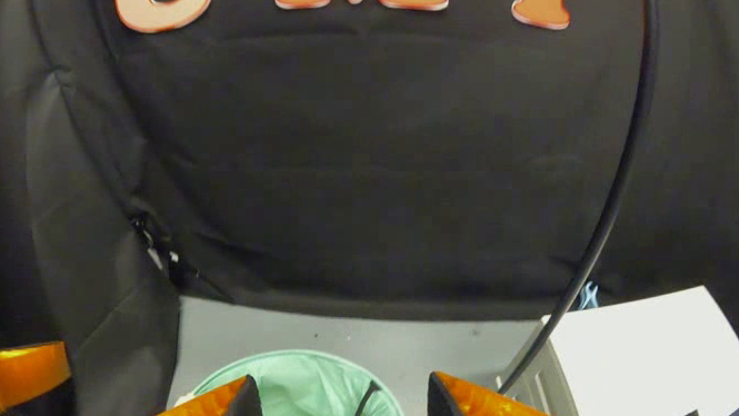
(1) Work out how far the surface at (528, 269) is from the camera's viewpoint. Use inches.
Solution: 41.0 in
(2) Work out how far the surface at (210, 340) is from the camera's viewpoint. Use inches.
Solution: 38.3 in
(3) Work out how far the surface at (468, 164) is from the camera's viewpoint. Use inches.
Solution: 32.2 in
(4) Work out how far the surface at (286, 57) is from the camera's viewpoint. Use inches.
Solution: 26.1 in
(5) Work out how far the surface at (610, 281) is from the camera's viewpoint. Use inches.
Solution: 44.6 in
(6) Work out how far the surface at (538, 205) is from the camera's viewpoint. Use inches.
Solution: 35.5 in
